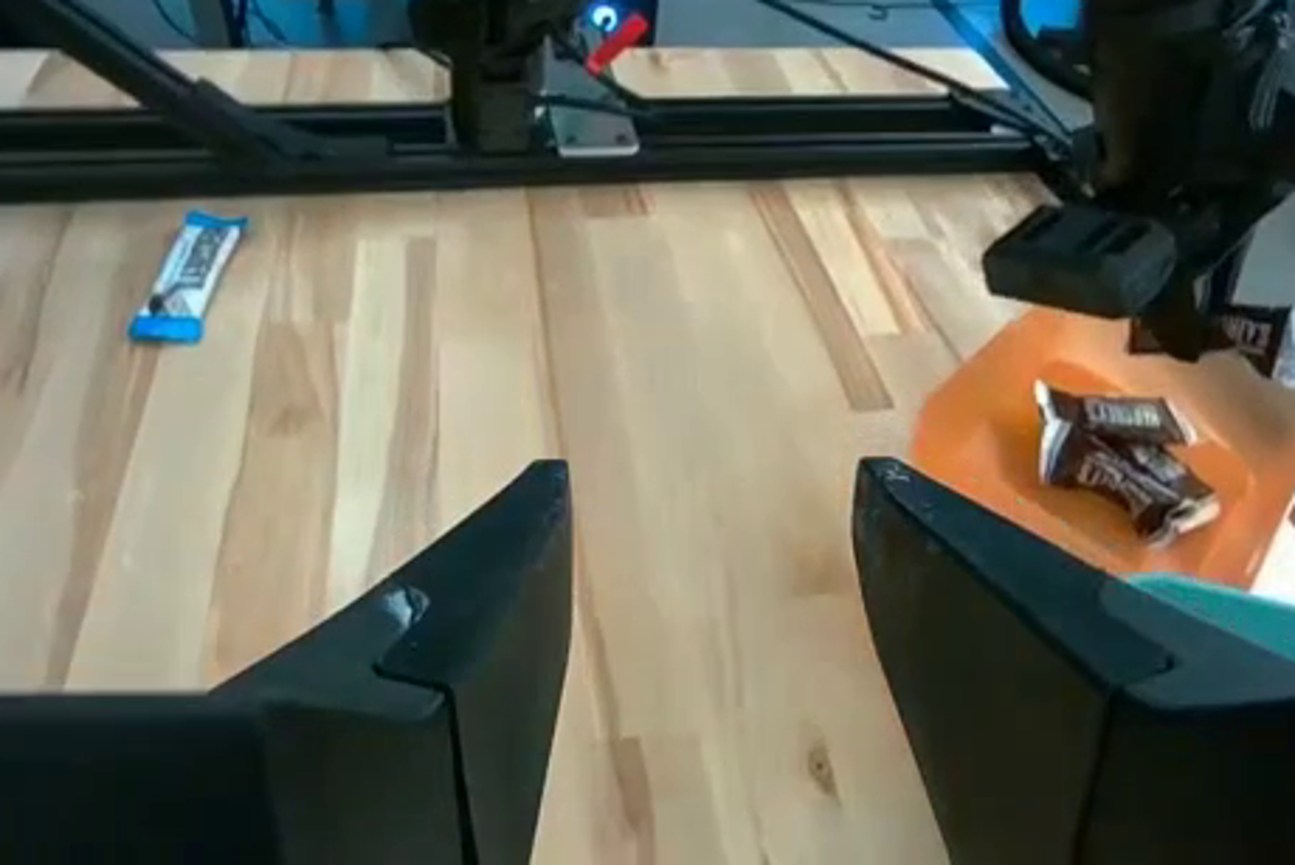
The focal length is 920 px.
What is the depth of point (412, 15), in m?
0.506
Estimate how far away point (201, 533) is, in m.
0.366
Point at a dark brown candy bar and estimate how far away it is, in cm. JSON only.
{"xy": [1135, 418], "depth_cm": 41.5}
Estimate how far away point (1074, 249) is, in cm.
30.0
